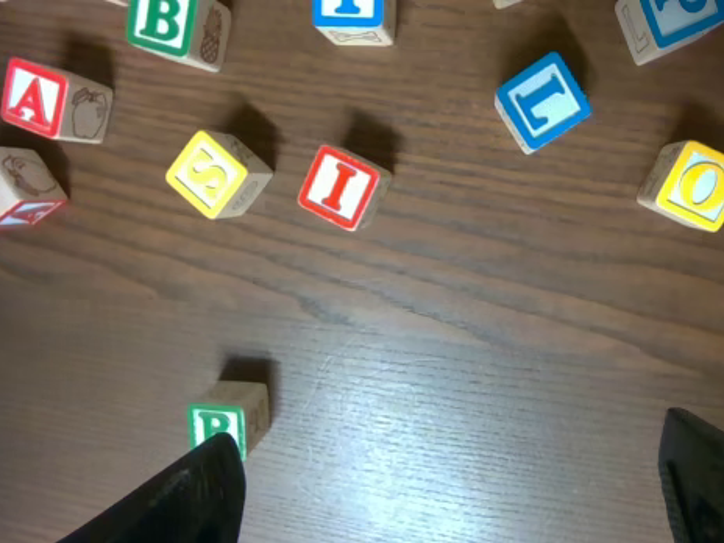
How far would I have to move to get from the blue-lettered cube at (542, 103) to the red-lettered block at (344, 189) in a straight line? It comes to 92 mm.
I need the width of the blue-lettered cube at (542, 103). 33 mm or so.
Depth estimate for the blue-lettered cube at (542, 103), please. 210 mm, roughly.
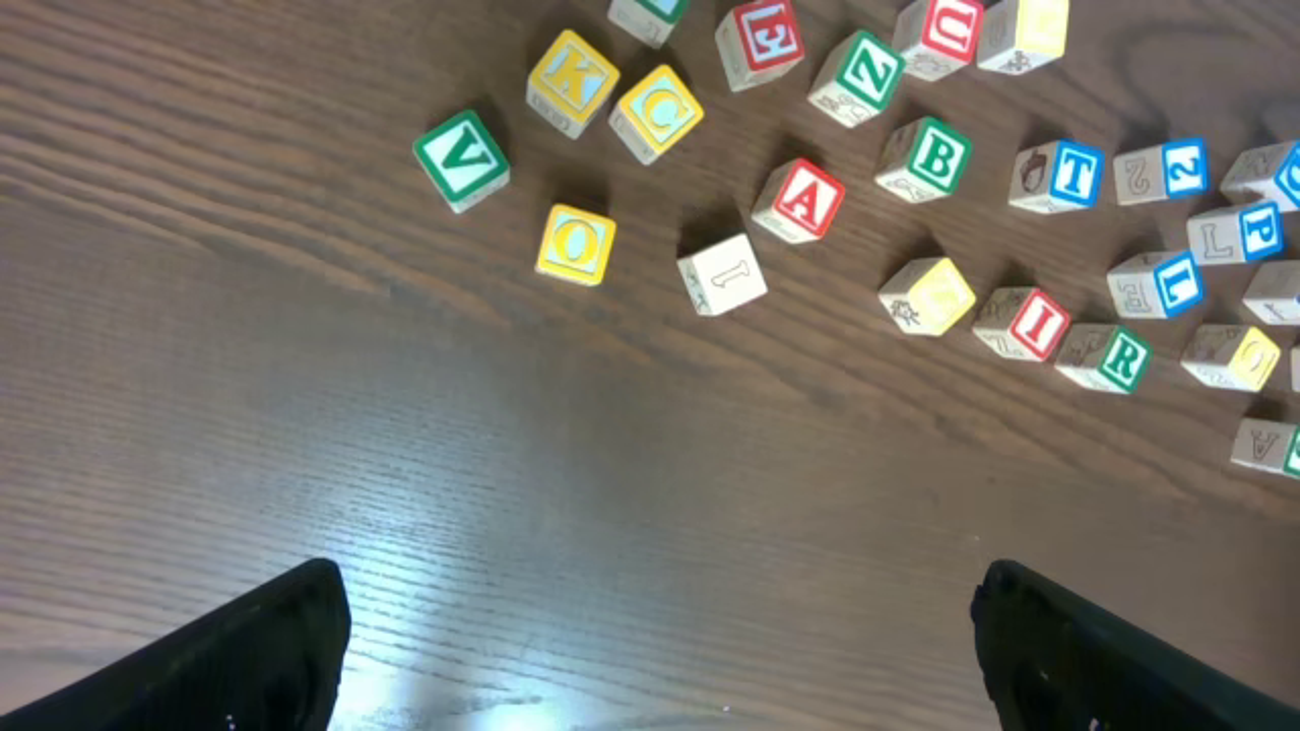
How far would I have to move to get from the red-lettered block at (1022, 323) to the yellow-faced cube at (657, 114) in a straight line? It comes to 221 mm.
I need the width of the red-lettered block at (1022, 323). 41 mm or so.
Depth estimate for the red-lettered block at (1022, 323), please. 349 mm, roughly.
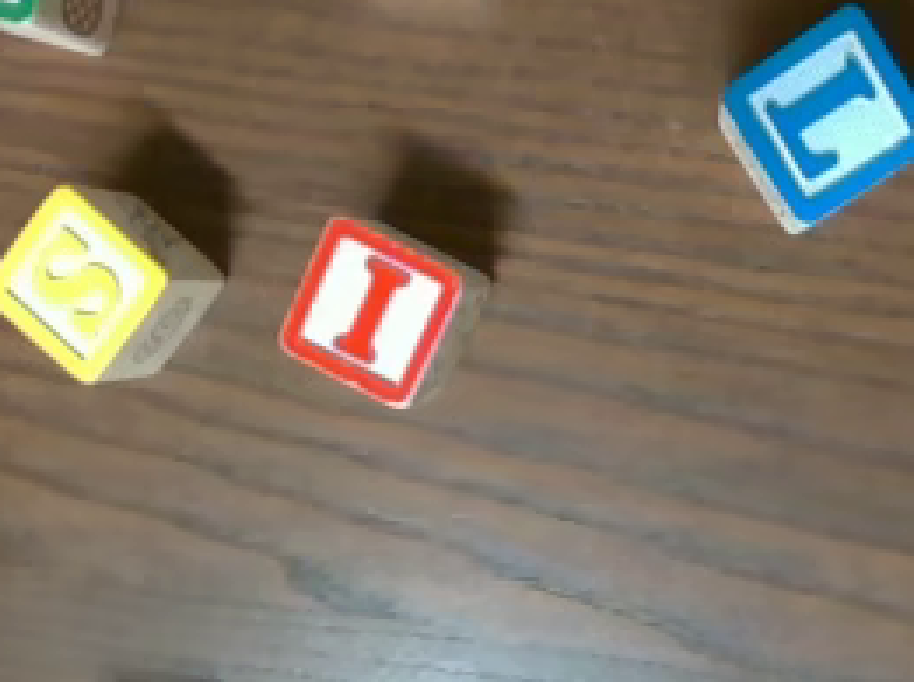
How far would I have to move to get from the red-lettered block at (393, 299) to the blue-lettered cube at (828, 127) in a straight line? It comes to 89 mm.
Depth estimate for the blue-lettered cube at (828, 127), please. 211 mm, roughly.
